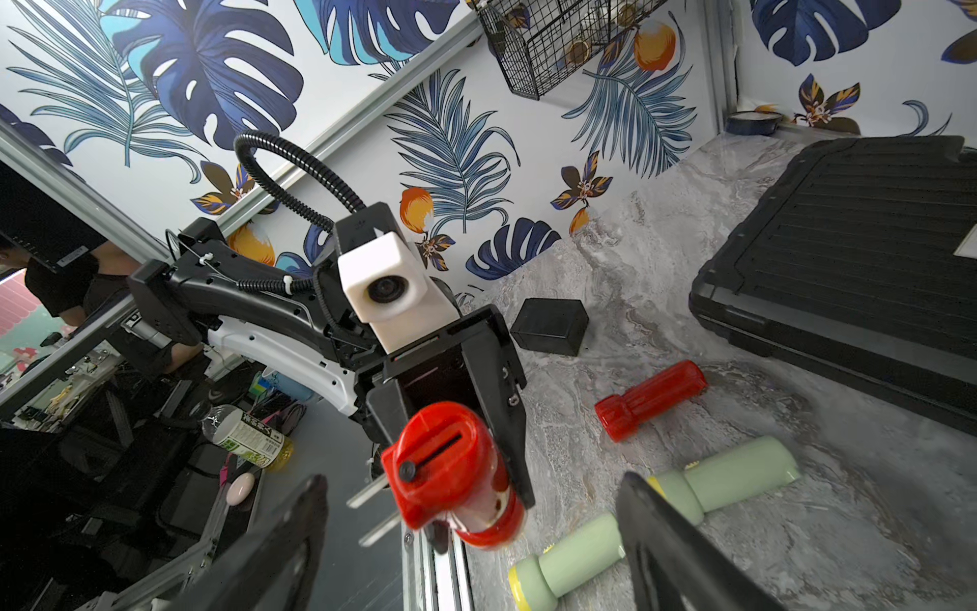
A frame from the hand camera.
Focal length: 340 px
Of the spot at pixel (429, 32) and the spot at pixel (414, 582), the spot at pixel (414, 582) is lower.
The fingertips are 33.3cm off the table.
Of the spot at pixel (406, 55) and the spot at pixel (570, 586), the spot at pixel (406, 55) is higher.
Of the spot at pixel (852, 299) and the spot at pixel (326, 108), the spot at pixel (852, 299) is lower.
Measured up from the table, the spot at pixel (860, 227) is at 8.0cm.
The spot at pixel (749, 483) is 2.6cm above the table.
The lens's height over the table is 42.1cm.
